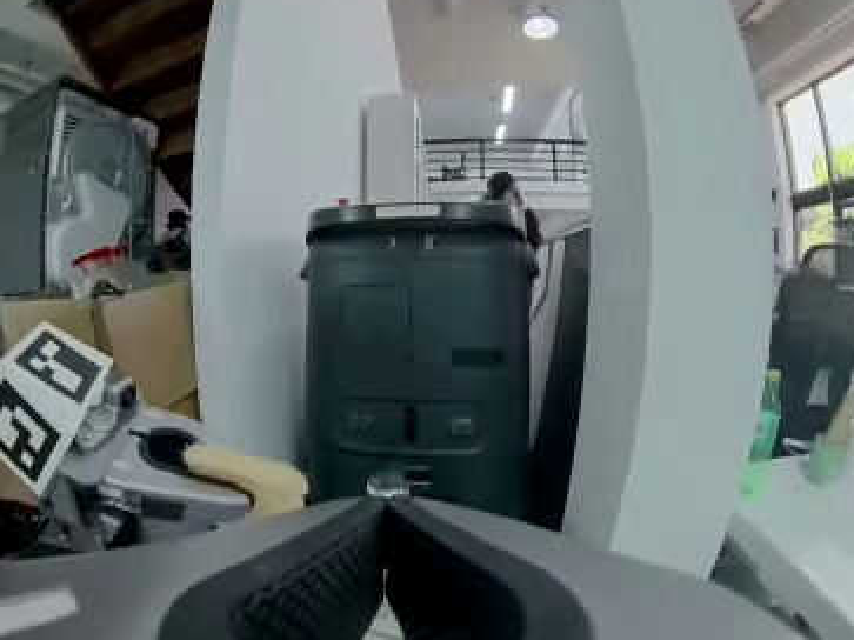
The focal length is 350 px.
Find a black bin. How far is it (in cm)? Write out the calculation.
Location: (422, 351)
Endpoints: (307, 350), (528, 361)
Size in the image = sqrt((528 - 307)**2 + (361 - 350)**2) = 221 px
Physical size ~ 52.2 cm
Distance from the camera = focal length * physical size / size in the image = 350 * 52.2 / 221 = 82.7 cm
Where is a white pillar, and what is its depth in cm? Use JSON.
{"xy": [657, 215], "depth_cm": 37.6}
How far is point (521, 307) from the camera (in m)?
0.787
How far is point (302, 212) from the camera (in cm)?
111.6
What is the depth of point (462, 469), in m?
0.786
